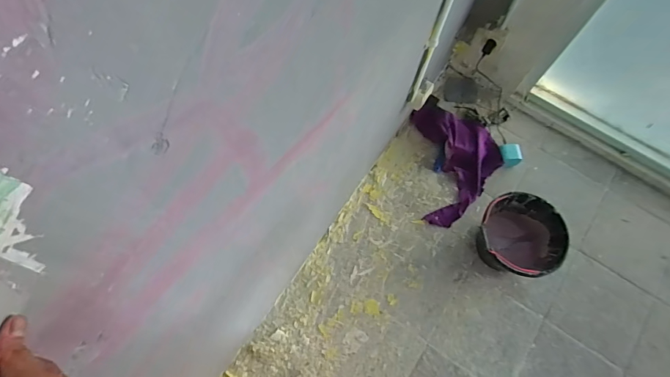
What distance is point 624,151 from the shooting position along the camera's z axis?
1520 mm

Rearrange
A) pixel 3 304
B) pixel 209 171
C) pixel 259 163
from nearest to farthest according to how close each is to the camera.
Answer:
1. pixel 3 304
2. pixel 209 171
3. pixel 259 163

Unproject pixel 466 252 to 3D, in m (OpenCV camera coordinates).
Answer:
(0.480, 0.234, 1.485)

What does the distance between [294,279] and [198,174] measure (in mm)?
1048

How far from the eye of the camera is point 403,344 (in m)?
1.374

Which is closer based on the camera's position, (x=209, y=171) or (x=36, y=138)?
(x=36, y=138)

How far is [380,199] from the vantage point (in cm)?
154.9

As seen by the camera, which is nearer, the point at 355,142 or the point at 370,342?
the point at 355,142

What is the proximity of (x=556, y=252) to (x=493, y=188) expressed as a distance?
0.365 m

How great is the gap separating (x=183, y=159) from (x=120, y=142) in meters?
0.089

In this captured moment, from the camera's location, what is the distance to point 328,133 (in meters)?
0.785

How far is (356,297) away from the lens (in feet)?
4.687

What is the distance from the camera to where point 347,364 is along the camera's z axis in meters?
1.360

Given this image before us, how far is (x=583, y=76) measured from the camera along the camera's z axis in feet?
4.980

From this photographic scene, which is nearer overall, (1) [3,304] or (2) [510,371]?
(1) [3,304]

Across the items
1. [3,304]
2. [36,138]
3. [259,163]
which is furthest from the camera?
[259,163]

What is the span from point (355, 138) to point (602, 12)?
1.105m

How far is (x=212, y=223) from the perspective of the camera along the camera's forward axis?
0.557 meters

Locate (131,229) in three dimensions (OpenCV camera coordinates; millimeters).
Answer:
(-198, 40, 397)

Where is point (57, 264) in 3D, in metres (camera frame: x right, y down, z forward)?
(-0.225, 0.062, 0.331)

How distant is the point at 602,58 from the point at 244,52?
1544 millimetres

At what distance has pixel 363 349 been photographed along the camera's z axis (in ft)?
4.508

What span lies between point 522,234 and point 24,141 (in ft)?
4.812
